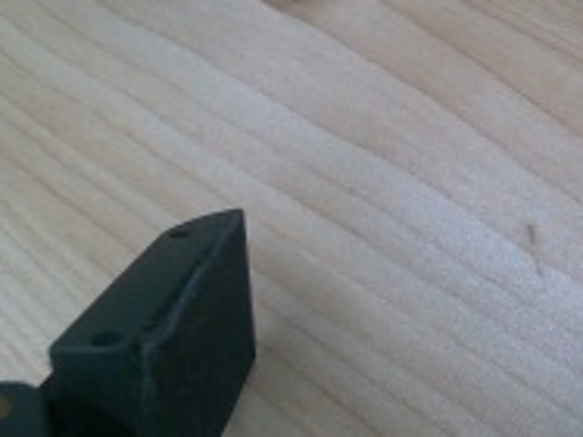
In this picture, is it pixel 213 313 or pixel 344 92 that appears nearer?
pixel 213 313

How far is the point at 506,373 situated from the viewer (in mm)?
99

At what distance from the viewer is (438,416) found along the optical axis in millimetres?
98

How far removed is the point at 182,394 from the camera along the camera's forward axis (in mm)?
71

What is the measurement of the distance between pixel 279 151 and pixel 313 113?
1.0 cm

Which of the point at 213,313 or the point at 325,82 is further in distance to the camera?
the point at 325,82

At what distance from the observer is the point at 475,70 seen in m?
0.13

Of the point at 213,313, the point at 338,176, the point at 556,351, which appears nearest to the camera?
the point at 213,313

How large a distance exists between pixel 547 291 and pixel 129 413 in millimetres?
68

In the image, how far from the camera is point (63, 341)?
0.216 ft

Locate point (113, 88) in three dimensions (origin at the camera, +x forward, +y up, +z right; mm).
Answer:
(136, 25, -33)

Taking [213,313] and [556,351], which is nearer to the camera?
[213,313]

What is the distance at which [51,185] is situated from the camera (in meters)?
0.13

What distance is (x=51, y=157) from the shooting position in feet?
0.43

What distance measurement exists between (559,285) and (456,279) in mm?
17

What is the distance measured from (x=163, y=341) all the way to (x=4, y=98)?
0.09 metres

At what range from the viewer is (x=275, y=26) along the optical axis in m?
0.14

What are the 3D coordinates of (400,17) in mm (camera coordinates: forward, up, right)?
(137, 41, 23)

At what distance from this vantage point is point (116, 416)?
0.214ft

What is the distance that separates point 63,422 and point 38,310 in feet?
0.17

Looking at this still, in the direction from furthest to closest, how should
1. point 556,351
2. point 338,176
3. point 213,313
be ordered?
point 338,176 > point 556,351 > point 213,313

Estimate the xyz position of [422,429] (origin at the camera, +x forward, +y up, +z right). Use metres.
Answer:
(0.097, -0.031, 0.019)
